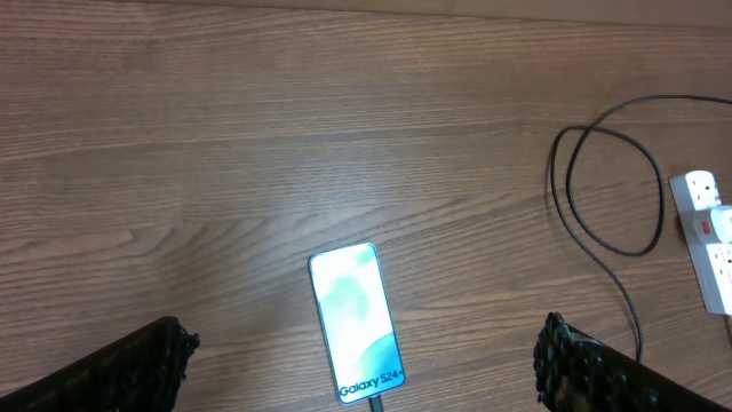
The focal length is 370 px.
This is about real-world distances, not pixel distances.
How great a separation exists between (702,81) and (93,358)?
85.8 centimetres

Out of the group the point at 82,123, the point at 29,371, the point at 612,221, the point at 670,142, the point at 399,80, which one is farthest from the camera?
the point at 670,142

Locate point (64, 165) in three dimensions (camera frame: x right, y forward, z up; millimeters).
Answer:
(-298, 363, 41)

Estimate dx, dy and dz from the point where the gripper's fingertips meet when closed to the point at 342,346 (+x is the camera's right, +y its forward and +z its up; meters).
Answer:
(-0.024, 0.297, -0.113)

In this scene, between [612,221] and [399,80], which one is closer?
[399,80]

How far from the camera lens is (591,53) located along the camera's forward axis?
565mm

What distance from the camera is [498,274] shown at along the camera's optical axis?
18.18 inches

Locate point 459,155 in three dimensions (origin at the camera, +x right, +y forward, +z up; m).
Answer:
(0.119, 0.477, 0.066)

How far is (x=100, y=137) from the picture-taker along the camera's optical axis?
1.233 ft

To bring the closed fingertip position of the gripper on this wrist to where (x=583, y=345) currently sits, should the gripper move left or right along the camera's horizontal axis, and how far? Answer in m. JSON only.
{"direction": "right", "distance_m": 0.048}

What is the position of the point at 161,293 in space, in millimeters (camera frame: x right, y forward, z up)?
(-203, 365, -86)

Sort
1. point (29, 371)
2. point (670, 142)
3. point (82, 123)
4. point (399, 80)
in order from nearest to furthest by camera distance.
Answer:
point (29, 371)
point (82, 123)
point (399, 80)
point (670, 142)

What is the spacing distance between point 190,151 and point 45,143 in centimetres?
13.3

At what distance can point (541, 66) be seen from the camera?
53.6cm

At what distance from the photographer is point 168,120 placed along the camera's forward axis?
395 mm

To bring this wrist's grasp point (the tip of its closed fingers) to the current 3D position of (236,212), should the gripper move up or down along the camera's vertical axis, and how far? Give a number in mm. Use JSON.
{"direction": "up", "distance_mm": 28}

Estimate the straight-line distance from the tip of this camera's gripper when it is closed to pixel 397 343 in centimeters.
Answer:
34.0

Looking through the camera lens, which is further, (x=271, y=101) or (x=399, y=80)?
(x=399, y=80)

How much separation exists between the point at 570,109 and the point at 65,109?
0.623 metres

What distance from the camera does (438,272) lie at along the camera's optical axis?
0.442 metres

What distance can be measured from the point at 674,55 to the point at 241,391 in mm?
809

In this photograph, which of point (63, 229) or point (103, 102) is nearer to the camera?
point (63, 229)

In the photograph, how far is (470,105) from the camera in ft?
1.620

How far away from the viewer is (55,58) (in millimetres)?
378

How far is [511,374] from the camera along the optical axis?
444 mm

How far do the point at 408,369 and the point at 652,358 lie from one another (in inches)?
13.87

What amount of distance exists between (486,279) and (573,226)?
6.11 inches
